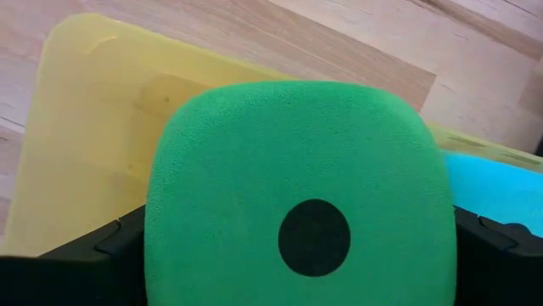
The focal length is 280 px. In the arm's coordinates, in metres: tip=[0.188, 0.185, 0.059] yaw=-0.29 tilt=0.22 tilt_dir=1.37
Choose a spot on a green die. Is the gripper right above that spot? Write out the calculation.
Green die: pixel (296, 195)
Where the gripper would land: (297, 198)
Offset right in the picture ≈ -0.003 m
Offset up in the picture ≈ 0.014 m
Picture right, in the arm's axes = (cos(yaw), sin(yaw)) = (cos(-0.29), sin(-0.29)) = (0.958, -0.286)
Picture up, in the arm's axes = (-sin(yaw), cos(yaw)) = (0.286, 0.958)
Move = offset right * picture right + offset up * picture up = -0.003 * (0.958, -0.286) + 0.014 * (0.286, 0.958) = (0.001, 0.014) m
Target = tip + move = (0.188, 0.185) + (0.001, 0.014) = (0.189, 0.199) m
Distance to move = sqrt(0.001^2 + 0.014^2) = 0.014 m
Lined up (within 0.02 m)? 0.014 < 0.02, so yes
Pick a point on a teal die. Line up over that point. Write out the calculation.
Teal die: pixel (497, 187)
Where the gripper would land: (297, 198)
Offset right in the picture ≈ 0.074 m
Offset up in the picture ≈ 0.007 m
Picture right, in the arm's axes = (cos(yaw), sin(yaw)) = (cos(-0.29), sin(-0.29)) = (0.958, -0.286)
Picture up, in the arm's axes = (-sin(yaw), cos(yaw)) = (0.286, 0.958)
Move = offset right * picture right + offset up * picture up = 0.074 * (0.958, -0.286) + 0.007 * (0.286, 0.958) = (0.073, -0.014) m
Target = tip + move = (0.188, 0.185) + (0.073, -0.014) = (0.261, 0.171) m
Distance to move = sqrt(0.073^2 + (-0.014)^2) = 0.074 m
Lined up already (within 0.02 m)? 0.074 >= 0.02, so no
